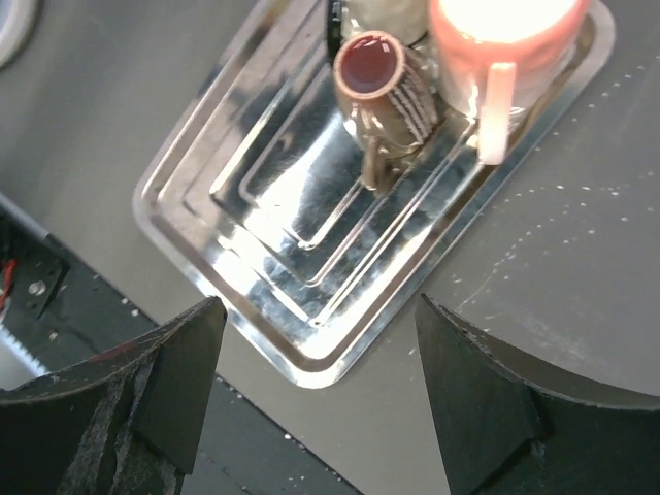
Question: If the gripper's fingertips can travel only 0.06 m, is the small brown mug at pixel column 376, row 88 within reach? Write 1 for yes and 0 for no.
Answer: 0

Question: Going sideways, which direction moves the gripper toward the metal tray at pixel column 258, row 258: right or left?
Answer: left

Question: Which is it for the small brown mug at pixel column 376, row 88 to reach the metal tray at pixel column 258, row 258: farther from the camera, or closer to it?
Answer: farther

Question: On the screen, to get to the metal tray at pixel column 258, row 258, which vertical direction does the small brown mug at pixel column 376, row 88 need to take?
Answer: down

